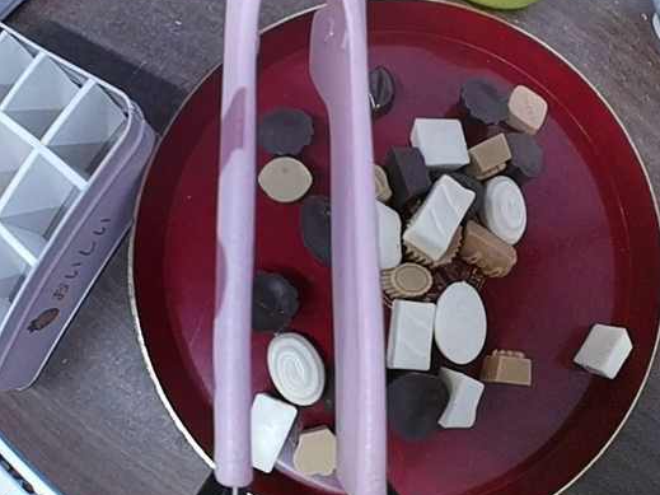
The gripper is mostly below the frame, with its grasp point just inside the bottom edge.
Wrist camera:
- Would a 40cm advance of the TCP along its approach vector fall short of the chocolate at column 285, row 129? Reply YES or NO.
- NO.
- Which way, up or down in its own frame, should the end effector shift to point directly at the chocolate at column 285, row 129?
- Up.
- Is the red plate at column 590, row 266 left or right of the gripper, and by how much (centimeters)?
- 17.7cm right.
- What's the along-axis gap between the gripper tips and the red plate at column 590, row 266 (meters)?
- Approx. 0.129m.
